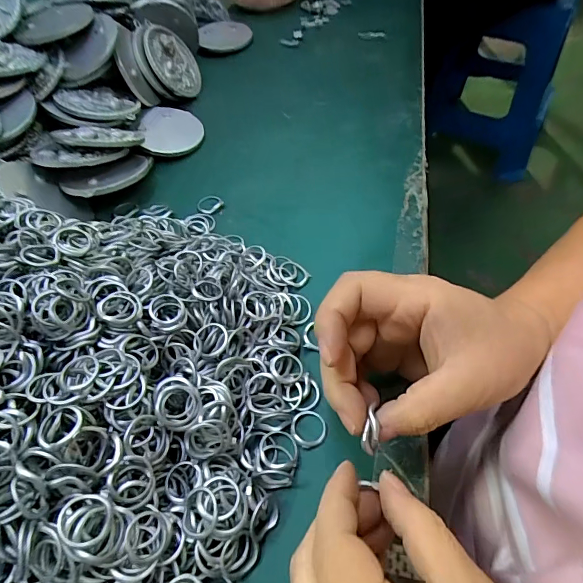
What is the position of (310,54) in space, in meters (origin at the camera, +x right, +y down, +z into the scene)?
(0.024, -0.291, 0.515)

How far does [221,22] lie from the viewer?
0.557 metres

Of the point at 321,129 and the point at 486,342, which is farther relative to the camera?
the point at 321,129

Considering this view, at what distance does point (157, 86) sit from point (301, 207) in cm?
21.9

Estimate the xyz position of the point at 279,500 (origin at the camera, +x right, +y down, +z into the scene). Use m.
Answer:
(-0.007, 0.111, 0.223)

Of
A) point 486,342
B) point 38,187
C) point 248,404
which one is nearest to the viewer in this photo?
point 486,342

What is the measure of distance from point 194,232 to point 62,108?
17.3 cm

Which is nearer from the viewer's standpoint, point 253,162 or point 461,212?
point 253,162

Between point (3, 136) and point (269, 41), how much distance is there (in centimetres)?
34.1

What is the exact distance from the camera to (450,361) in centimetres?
19.3

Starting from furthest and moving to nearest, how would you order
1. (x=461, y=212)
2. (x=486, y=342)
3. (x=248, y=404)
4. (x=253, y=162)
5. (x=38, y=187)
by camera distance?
(x=461, y=212), (x=253, y=162), (x=38, y=187), (x=248, y=404), (x=486, y=342)

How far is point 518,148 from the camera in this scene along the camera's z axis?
1.242 metres

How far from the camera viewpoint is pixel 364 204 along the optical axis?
1.155 feet

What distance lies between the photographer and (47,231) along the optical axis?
276 mm

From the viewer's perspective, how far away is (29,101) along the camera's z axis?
0.356 meters

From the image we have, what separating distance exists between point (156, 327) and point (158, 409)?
51mm

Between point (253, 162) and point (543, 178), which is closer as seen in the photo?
point (253, 162)

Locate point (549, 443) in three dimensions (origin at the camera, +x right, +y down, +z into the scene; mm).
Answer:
(113, 67, 184)

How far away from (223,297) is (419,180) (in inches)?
8.00

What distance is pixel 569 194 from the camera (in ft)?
4.806

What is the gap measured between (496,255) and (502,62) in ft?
2.116

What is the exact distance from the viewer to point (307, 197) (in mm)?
369

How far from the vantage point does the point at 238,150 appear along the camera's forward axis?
421 mm
